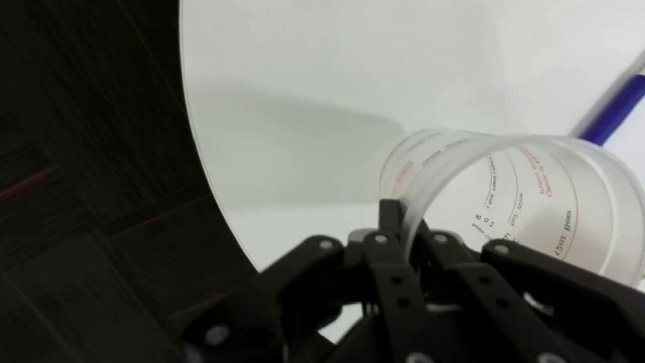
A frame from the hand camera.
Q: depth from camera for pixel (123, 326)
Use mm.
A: Depth: 1130mm.
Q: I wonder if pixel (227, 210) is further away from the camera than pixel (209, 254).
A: no
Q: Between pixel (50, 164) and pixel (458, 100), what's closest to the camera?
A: Looks like pixel (458, 100).
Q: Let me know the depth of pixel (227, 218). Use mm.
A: About 293mm from the camera.
